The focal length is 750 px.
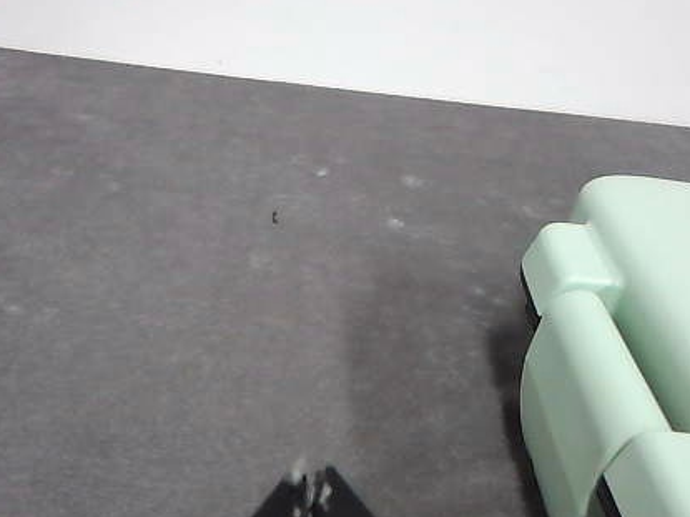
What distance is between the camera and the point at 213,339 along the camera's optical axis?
34.3 centimetres

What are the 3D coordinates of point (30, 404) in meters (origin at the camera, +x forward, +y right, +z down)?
(0.289, -0.123, 0.057)

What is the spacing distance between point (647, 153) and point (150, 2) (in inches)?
17.09

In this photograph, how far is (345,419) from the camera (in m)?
0.307

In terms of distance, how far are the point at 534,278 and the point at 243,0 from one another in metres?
0.446

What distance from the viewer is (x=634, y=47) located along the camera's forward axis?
691 millimetres

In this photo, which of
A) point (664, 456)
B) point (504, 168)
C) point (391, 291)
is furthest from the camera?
point (504, 168)

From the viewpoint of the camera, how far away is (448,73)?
27.37 inches

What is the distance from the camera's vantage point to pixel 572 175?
0.583 meters

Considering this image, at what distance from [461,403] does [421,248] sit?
13.9 cm

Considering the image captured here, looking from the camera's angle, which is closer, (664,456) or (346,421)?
(664,456)

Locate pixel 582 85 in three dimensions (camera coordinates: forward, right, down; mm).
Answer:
(707, 213, -155)

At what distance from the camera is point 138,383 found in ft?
1.014

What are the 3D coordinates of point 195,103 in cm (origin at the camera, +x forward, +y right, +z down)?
(61.7, -12.1, -12.5)

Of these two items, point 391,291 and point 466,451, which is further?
point 391,291

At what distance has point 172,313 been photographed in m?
0.356

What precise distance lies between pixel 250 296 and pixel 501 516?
6.54 inches

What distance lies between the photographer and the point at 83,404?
11.55 inches

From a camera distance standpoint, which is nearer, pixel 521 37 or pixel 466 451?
pixel 466 451

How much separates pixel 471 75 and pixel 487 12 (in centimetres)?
5.4

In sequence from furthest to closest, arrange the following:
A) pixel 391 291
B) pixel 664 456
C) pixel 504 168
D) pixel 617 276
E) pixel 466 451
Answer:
pixel 504 168
pixel 391 291
pixel 466 451
pixel 617 276
pixel 664 456

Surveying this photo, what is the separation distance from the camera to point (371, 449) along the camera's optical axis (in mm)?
294

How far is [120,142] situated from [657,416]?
416mm
